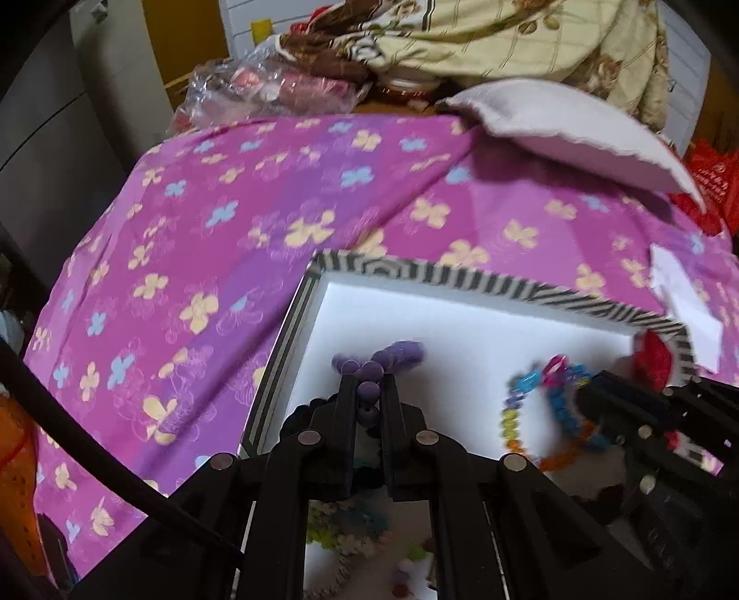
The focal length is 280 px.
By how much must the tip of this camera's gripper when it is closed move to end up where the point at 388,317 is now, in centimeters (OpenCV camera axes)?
(1.2, -2.9, 6.1)

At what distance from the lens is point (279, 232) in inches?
9.71

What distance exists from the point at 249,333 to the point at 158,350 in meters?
0.101

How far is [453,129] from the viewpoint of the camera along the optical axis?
34.1 cm

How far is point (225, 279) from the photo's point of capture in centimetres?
22.3

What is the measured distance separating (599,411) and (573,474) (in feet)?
0.228

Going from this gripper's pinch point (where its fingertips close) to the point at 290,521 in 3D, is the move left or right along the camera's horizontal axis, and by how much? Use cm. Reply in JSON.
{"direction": "left", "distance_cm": 1.7}

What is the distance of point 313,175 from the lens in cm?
29.7

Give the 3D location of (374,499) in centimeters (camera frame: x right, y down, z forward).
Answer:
(0.2, 10.5, 13.2)

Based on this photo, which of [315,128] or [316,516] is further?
[315,128]

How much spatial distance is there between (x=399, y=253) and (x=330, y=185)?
123 millimetres

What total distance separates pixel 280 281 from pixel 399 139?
28.0cm

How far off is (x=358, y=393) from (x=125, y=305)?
27.5cm

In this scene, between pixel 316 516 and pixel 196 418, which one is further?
pixel 196 418

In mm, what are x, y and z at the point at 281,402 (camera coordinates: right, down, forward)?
(-52, 55, 157)

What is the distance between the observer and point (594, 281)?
204 mm

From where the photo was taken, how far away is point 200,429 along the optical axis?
154 mm

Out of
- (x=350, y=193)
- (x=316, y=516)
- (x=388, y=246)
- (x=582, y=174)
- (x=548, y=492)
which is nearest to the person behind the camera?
(x=548, y=492)

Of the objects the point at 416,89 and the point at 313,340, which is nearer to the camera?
the point at 313,340

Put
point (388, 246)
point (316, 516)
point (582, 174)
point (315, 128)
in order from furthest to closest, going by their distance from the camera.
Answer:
point (315, 128), point (582, 174), point (388, 246), point (316, 516)

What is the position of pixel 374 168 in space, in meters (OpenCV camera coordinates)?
(0.005, -0.162, 0.297)

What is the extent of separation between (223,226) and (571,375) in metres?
0.336

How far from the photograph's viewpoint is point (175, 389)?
15.6 cm

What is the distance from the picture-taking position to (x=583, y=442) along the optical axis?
0.442 feet

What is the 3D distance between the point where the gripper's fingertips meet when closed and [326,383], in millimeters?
49

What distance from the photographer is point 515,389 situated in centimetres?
15.8

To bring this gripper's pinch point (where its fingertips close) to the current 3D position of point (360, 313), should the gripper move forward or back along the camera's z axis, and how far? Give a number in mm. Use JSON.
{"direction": "forward", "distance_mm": 64}
